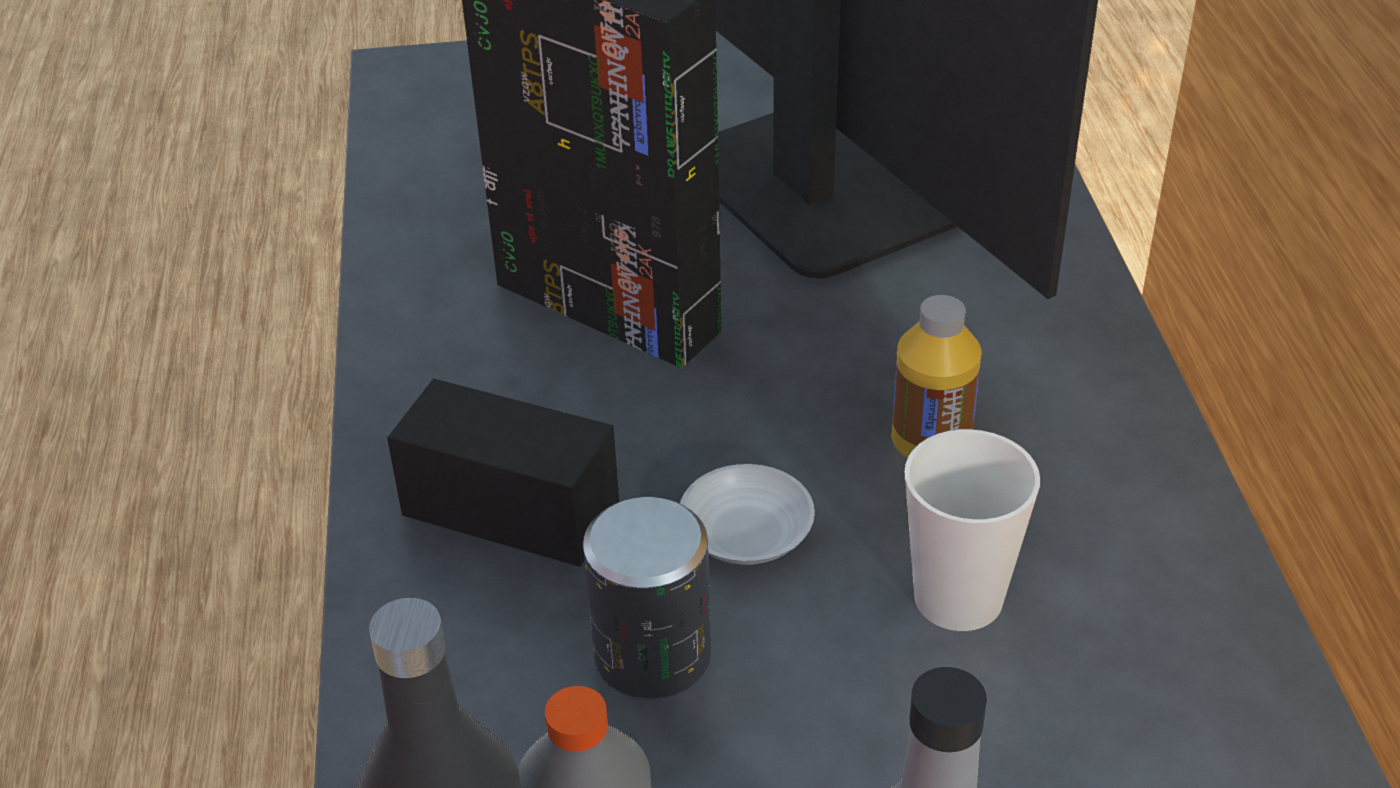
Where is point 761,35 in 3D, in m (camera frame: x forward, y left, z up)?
(1.480, -0.052, 0.303)

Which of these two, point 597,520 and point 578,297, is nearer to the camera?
point 597,520

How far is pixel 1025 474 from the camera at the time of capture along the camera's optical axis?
1085 millimetres

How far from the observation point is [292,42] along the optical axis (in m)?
3.24

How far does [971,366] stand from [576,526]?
0.29 meters

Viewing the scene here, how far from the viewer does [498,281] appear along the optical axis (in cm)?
139.9

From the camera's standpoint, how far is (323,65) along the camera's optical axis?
3178 mm

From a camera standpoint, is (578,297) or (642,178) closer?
(642,178)

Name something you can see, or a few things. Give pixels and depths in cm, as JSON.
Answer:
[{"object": "can", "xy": [648, 596], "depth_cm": 101.9}, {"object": "bowl", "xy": [750, 512], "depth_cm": 120.1}]

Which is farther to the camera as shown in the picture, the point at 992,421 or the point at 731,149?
the point at 731,149

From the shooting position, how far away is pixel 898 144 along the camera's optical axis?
135.4cm

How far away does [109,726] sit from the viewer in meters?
2.06

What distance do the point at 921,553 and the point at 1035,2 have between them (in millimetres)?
368

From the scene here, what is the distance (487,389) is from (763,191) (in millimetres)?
317

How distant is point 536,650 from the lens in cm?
111.8

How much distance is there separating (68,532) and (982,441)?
1.58m

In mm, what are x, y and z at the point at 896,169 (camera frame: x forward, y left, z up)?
(1370, -153, 175)

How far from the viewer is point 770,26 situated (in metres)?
1.46
